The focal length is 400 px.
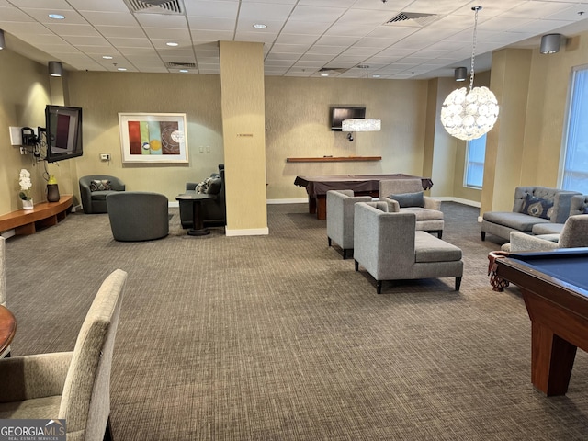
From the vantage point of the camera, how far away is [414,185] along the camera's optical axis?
23.6 feet

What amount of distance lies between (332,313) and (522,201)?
13.8ft

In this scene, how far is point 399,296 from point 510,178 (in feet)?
16.0

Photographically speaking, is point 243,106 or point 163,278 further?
point 243,106

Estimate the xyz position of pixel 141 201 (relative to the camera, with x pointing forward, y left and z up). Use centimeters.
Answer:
(620, 234, 29)

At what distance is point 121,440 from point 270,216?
6.65 metres

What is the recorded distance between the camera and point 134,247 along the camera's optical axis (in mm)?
6051

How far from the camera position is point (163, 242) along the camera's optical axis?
20.9ft

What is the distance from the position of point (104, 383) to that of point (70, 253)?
4.82 m

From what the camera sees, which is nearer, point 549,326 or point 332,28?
point 549,326

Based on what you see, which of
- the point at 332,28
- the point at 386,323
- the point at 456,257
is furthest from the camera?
the point at 332,28

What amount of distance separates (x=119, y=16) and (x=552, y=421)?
18.8ft

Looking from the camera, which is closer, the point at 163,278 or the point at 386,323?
the point at 386,323

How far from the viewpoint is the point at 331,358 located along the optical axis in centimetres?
291

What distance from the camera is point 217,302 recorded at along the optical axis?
12.9ft

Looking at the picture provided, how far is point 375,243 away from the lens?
13.4ft

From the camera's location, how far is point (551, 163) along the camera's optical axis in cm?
704

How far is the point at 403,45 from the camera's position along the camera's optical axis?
652 cm

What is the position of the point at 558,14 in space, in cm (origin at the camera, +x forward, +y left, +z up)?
(489, -321, 251)

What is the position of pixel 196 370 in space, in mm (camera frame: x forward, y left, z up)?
(2758, 670, -1029)

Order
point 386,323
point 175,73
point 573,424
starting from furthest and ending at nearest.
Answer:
point 175,73, point 386,323, point 573,424

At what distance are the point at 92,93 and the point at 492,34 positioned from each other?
27.1 feet

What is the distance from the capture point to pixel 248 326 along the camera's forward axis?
3418 millimetres
